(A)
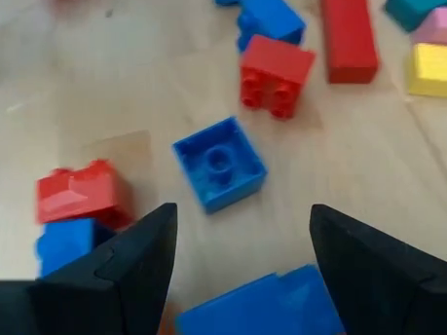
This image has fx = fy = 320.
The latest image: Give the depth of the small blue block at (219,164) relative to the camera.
~0.143 metres.
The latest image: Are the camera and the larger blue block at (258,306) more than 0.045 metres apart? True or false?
True.
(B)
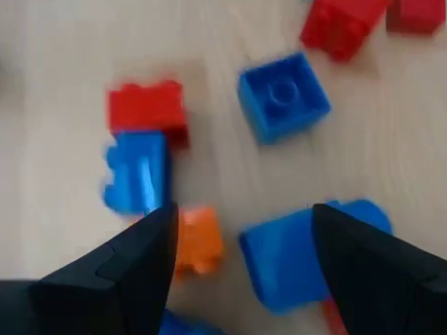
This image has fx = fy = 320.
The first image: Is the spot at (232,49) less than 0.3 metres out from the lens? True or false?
True.
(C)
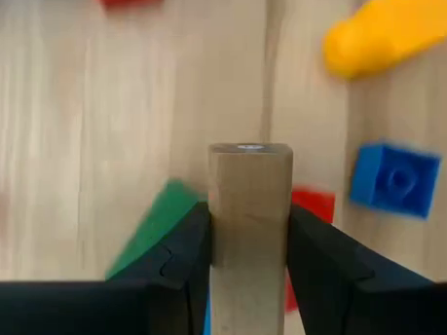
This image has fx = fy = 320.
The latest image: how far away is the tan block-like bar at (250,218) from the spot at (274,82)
~0.099 metres.
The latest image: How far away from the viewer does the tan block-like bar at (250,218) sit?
~0.094 metres.
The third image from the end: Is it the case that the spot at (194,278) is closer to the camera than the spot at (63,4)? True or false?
True.
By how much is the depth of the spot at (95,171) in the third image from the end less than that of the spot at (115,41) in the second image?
0.041 metres.
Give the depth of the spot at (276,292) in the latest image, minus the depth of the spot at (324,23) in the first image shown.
-0.087 metres.
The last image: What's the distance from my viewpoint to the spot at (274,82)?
~0.171 metres.
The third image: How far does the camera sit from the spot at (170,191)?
~0.154 metres.
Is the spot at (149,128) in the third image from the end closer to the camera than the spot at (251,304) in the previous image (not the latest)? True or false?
False.
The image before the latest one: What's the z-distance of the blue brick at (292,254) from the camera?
~0.116 metres.
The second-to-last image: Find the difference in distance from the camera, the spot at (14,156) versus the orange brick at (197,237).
~0.036 metres.
